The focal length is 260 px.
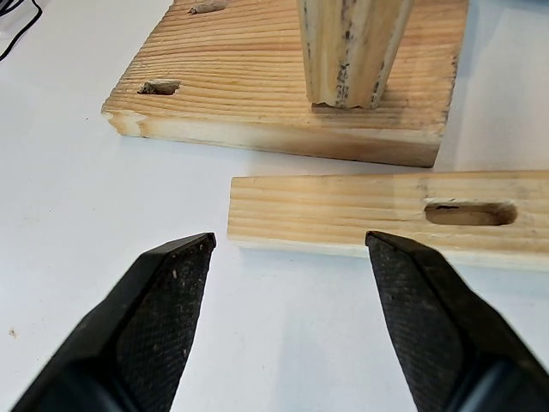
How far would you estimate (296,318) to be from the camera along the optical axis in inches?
5.05

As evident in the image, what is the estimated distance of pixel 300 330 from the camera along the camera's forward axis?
12.6 cm

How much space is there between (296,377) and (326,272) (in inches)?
1.96

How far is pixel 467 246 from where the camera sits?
111 millimetres

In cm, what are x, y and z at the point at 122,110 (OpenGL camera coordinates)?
(-12.0, 8.4, -19.6)

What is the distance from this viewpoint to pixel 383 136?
136mm

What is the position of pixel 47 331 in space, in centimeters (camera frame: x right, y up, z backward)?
(-14.9, -7.0, -16.4)

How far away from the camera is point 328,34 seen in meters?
0.115

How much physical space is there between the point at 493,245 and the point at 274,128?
124 millimetres

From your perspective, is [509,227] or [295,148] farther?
[295,148]

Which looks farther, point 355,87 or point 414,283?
point 355,87

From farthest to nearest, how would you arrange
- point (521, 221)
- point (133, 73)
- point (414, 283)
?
point (133, 73), point (521, 221), point (414, 283)

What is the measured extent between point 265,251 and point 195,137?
10.4 cm

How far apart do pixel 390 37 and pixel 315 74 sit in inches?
1.46

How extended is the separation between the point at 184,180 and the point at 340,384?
0.153 m

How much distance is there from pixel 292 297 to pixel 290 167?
0.081m

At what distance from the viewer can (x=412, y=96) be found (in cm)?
13.8

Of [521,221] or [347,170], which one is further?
[347,170]

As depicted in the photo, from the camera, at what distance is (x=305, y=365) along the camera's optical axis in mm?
120

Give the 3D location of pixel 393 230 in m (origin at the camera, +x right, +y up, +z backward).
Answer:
(0.052, -0.004, -0.122)

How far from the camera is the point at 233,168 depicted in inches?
6.93

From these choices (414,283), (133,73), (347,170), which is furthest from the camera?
(133,73)

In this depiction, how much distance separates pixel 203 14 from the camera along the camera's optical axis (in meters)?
0.222
